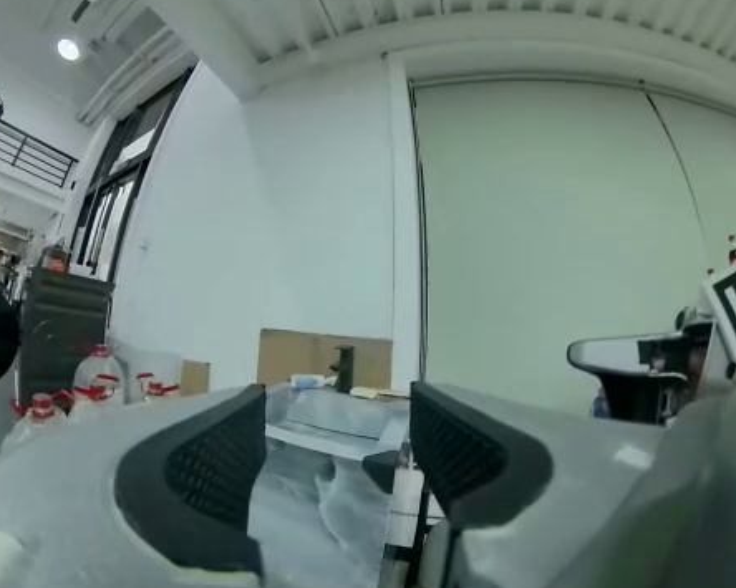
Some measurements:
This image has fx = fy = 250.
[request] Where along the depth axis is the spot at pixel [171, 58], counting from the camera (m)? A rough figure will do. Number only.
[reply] 2.27
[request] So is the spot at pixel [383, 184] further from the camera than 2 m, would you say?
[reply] Nope
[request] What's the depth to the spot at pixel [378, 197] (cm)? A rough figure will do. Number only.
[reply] 109
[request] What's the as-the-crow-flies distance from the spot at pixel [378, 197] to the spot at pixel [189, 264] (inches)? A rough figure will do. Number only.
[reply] 48
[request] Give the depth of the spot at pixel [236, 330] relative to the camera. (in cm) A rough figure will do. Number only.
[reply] 118
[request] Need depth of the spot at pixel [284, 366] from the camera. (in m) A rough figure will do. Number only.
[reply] 1.05
